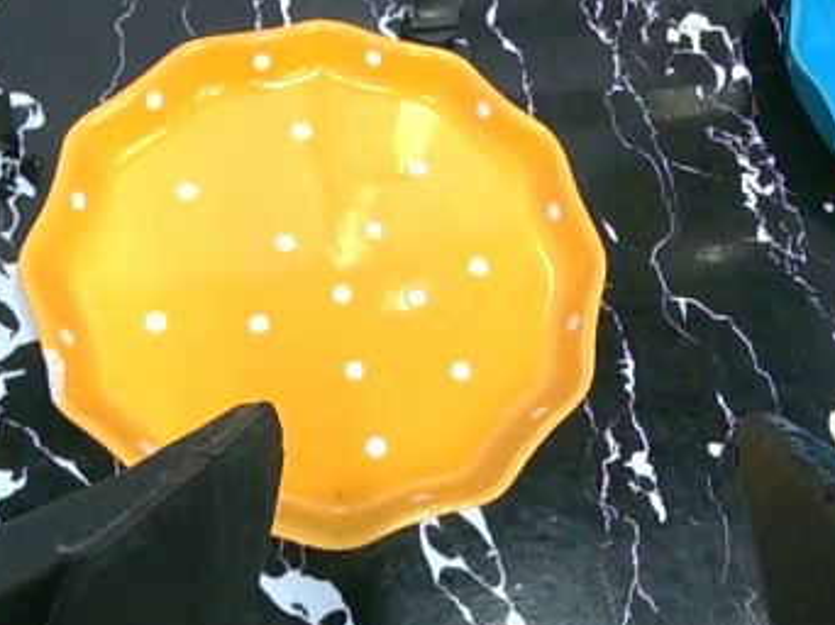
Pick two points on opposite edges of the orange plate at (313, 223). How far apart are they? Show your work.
True size: about 19.4 cm
Opposite edges: (63, 150), (581, 397)
Apparent size = sqrt((581 - 63)^2 + (397 - 150)^2) = 574 px
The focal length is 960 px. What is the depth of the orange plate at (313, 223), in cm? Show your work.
Depth = focal length * true size / apparent size = 960 * 19.4 / 574 = 32.4 cm
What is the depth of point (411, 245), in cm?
35.1
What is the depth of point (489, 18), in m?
0.408
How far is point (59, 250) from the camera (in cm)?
31.2
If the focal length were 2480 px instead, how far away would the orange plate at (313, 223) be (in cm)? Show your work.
Depth = focal length * true size / apparent size = 2480 * 19.4 / 574 = 83.8 cm
